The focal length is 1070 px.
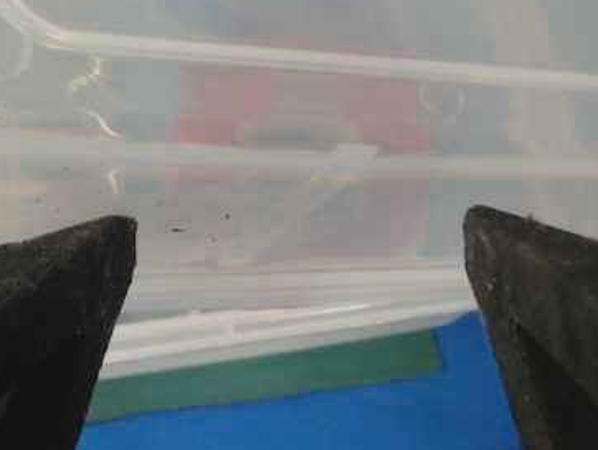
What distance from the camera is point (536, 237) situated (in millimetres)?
129

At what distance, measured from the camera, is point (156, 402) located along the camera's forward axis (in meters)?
0.33

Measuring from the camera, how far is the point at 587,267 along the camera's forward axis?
116 millimetres

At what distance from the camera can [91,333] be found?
0.14 meters

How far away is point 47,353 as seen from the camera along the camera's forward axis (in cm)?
12.0

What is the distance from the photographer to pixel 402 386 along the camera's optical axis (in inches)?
13.46

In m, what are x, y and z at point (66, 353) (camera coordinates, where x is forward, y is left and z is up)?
(0.132, 0.028, -0.016)

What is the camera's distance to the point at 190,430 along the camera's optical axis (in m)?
0.33

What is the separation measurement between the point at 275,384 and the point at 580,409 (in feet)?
0.71

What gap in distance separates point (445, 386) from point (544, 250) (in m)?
0.23

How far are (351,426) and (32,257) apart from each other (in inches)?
8.89

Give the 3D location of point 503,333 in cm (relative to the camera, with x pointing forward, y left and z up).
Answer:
(13.7, -2.6, -1.4)

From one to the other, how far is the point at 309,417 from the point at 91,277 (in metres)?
0.21

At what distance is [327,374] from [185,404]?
1.78 inches

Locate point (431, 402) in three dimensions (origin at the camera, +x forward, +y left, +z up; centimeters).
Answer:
(34.1, -4.2, -5.6)

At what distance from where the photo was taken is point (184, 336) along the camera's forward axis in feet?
0.91

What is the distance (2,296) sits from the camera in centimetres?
10.8
